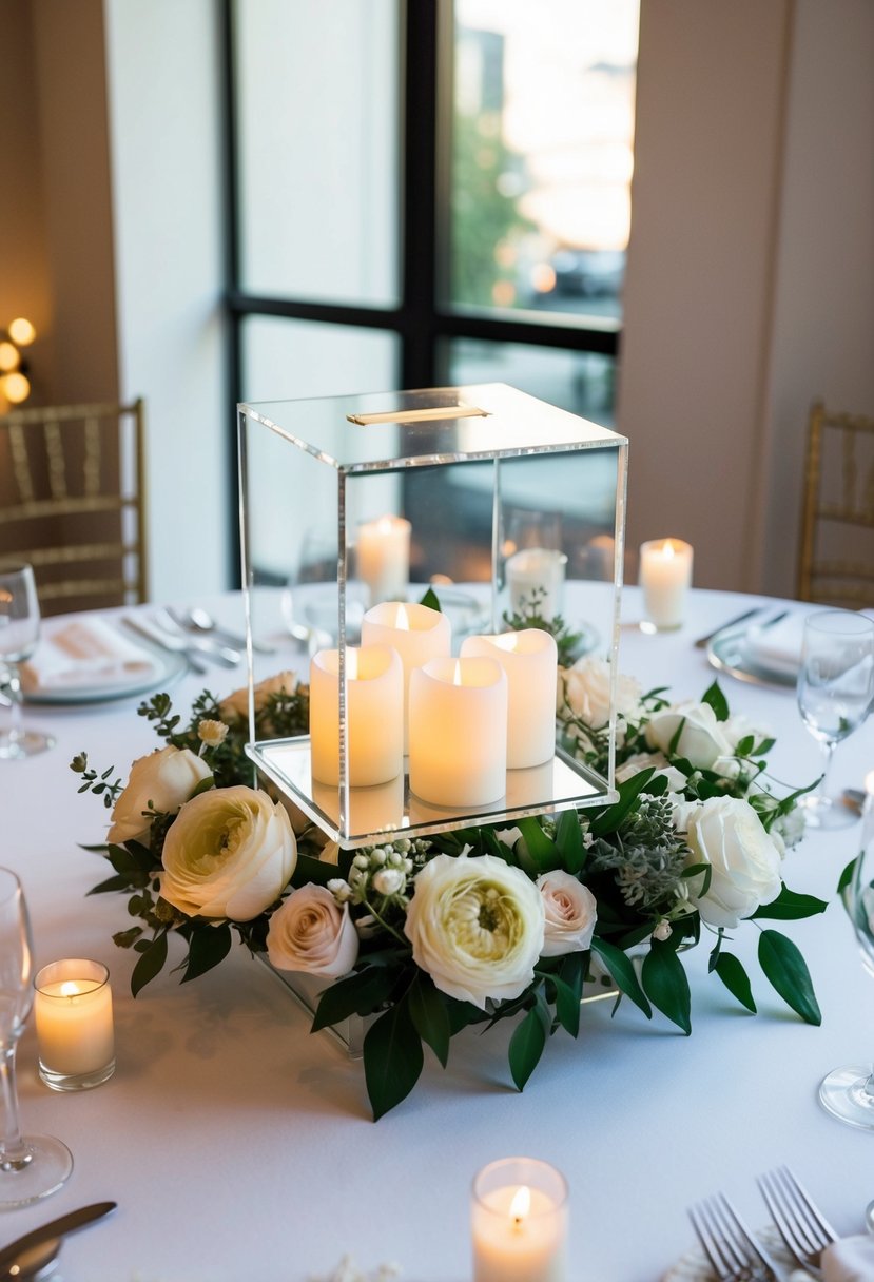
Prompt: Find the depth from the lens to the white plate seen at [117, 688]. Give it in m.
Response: approximately 2.13m

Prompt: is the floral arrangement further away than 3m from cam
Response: no

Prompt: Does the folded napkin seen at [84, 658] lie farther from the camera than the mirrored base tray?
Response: yes

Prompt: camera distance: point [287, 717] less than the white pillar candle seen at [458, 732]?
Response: no

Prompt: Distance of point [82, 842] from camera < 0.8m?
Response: no

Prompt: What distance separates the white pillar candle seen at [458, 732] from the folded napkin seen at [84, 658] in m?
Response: approximately 0.74m

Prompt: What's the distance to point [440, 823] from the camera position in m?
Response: approximately 1.56m

